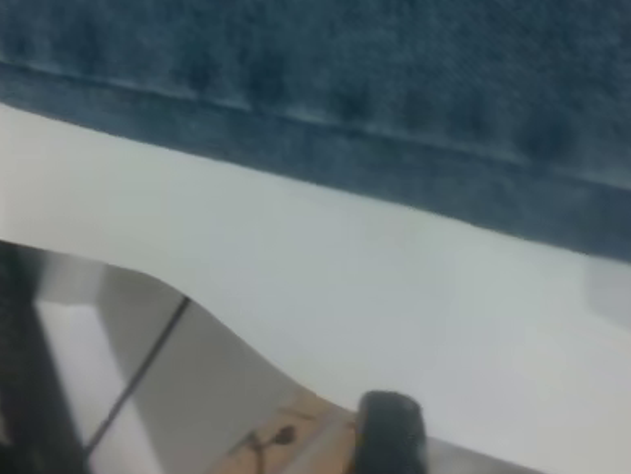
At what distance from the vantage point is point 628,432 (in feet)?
0.581

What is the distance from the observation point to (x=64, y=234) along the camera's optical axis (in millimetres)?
268

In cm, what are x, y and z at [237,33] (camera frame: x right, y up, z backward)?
(-1.5, 3.9, -18.9)

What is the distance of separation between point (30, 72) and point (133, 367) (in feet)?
3.133

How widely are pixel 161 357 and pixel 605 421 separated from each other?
1037 millimetres

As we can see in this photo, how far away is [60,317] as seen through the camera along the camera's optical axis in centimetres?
115.7

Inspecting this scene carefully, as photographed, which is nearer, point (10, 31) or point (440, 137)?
point (440, 137)

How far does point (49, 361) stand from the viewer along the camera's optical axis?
1.199 meters

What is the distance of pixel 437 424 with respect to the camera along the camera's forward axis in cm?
20.7

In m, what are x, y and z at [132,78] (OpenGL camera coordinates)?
(-0.040, 0.035, -0.215)

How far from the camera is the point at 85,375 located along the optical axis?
3.897 ft

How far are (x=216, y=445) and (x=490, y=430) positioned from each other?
115.8 centimetres

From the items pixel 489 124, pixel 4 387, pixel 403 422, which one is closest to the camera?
pixel 403 422

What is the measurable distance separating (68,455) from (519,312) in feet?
3.888

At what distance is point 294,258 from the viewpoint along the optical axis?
8.39 inches

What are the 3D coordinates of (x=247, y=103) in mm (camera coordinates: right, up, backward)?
(-14, 27, -196)

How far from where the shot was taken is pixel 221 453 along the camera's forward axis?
1.327 m

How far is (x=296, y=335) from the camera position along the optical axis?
224 millimetres

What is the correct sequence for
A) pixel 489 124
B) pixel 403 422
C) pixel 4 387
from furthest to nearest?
pixel 4 387
pixel 489 124
pixel 403 422

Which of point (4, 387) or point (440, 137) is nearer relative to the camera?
point (440, 137)

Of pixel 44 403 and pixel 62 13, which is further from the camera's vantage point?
pixel 44 403

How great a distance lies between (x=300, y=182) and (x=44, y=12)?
74mm

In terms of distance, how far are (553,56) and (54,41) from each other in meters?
0.124
